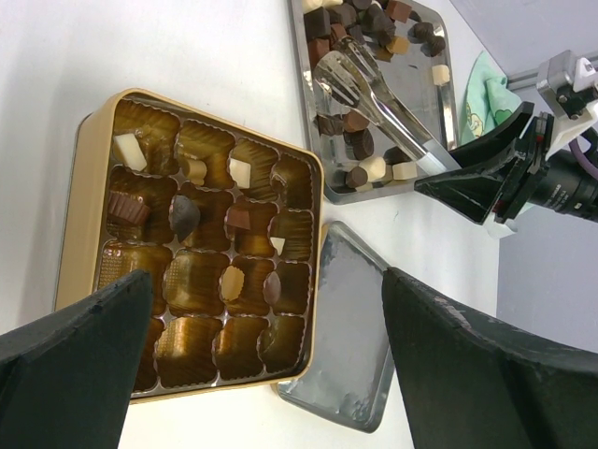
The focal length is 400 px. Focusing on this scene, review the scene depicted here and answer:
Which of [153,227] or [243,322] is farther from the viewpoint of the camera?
[243,322]

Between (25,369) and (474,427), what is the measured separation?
3.45 inches

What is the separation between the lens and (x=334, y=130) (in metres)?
0.428

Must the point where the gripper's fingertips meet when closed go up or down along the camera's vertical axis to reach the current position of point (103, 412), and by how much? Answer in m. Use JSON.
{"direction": "down", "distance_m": 0.030}

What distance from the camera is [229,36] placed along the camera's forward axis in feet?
1.140

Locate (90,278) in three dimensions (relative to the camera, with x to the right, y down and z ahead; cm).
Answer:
(-11.2, 2.9, 20.8)

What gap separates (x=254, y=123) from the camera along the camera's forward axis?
0.363m

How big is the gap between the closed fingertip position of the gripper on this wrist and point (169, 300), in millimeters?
139

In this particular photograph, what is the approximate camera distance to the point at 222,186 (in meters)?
0.290

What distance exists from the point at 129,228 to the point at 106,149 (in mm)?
55

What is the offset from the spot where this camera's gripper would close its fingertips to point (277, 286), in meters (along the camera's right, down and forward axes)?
(-0.005, 0.030, 0.172)

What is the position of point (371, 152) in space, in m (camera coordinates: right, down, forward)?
(0.082, -0.083, 0.470)

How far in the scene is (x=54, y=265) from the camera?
0.240 meters

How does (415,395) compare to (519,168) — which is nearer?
(415,395)

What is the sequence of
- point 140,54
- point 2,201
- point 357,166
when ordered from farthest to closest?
point 357,166 → point 140,54 → point 2,201

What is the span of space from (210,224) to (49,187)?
105mm

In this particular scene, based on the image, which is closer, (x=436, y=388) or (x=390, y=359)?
(x=436, y=388)

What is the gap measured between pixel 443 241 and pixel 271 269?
1.272 feet

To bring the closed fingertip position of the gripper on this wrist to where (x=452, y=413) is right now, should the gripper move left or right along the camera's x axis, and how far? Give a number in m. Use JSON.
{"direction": "right", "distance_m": 0.047}

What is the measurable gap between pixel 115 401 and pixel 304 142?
333 mm

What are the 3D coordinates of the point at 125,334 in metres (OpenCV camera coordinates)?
(-0.052, 0.033, 0.117)

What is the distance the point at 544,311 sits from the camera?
800mm

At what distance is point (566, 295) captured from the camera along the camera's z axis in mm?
782

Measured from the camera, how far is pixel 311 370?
1.317 feet

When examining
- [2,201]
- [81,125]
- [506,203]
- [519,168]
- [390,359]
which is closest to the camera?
[2,201]

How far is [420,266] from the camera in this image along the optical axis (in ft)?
1.870

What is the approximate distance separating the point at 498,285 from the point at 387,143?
43.5cm
